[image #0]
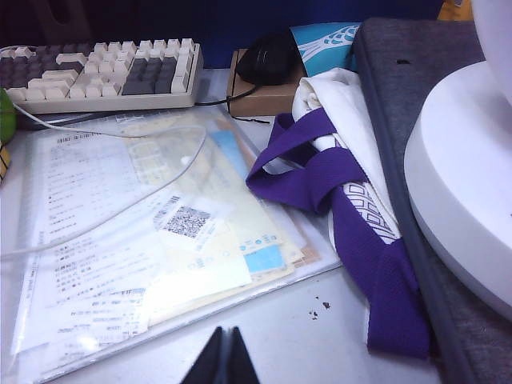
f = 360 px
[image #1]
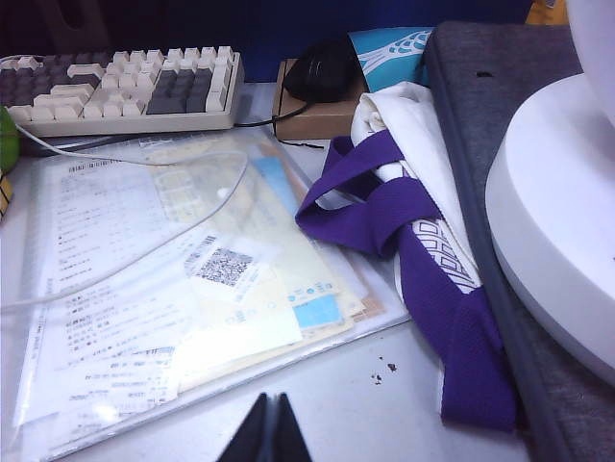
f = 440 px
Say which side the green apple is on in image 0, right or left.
Left
